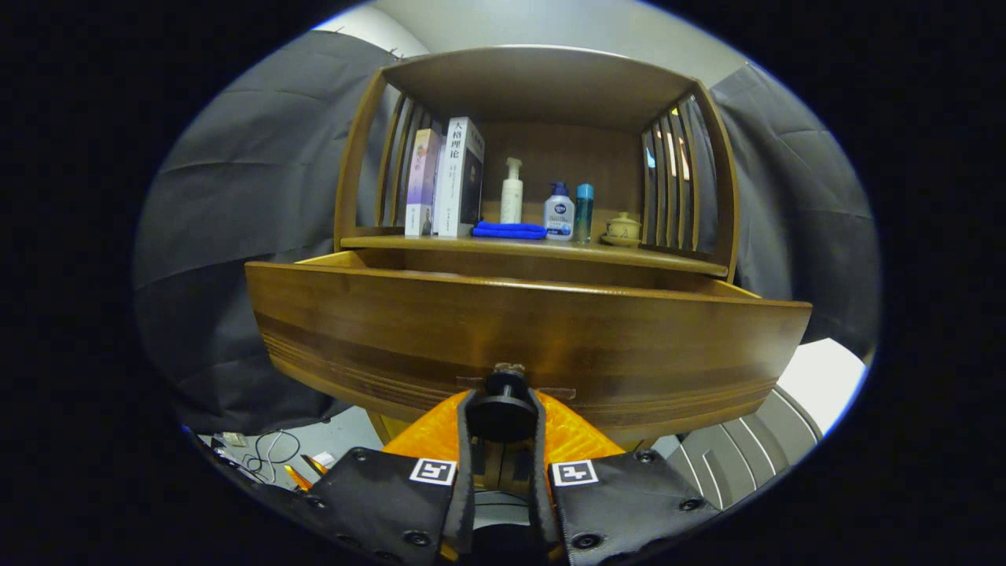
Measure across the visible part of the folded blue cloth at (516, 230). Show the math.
Actual span ≈ 13.7 cm
Edge pixels: (471, 229), (547, 232)
Span in the image = √((547 − 471)² + (232 − 229)²) = 76 px
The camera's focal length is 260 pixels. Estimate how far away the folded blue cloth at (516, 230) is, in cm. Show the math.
Depth = focal length × actual span / span in the image = 260 × 13.7 / 76 = 46.9 cm
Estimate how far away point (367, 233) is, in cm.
36.6
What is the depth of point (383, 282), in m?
0.13
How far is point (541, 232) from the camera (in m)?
0.45
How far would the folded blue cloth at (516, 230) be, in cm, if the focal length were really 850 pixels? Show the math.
Depth = focal length × actual span / span in the image = 850 × 13.7 / 76 = 153.2 cm
